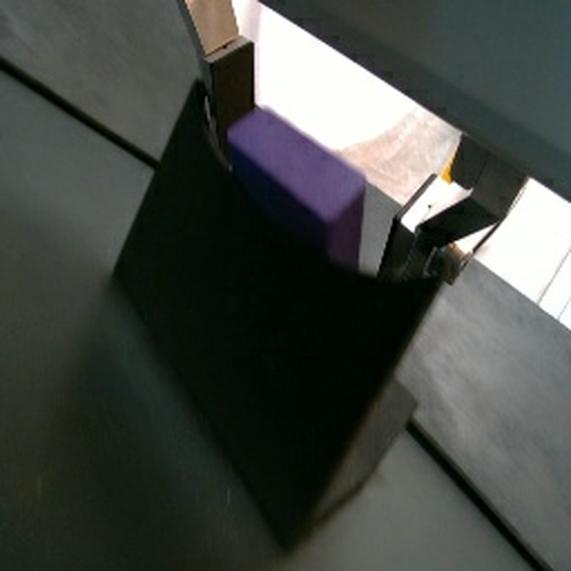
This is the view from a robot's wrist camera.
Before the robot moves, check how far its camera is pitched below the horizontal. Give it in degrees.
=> Around 8 deg
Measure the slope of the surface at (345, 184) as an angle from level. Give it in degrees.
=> Around 55 deg
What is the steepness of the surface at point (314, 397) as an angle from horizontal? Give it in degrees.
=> Around 89 deg
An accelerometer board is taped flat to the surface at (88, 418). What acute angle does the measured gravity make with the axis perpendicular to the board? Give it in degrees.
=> Around 0 deg
